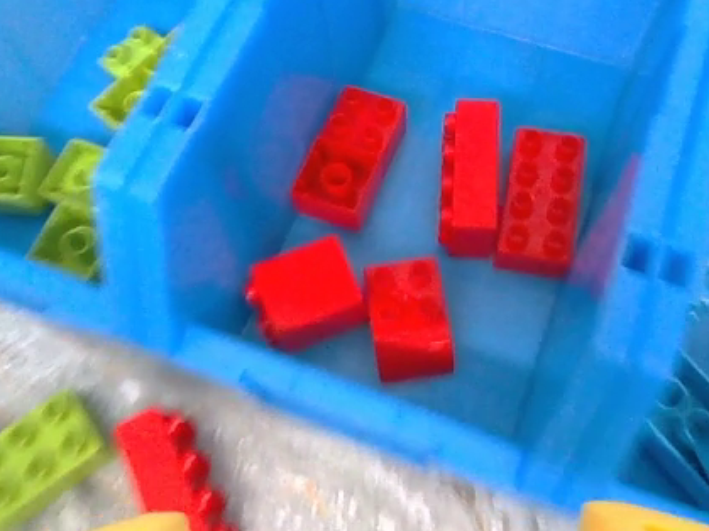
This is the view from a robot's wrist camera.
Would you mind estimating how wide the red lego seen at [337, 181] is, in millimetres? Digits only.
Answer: 35
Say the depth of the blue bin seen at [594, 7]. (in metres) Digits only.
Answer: 0.299
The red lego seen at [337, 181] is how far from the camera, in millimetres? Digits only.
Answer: 299
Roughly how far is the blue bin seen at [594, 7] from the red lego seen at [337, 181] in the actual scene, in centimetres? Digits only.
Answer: 14.1
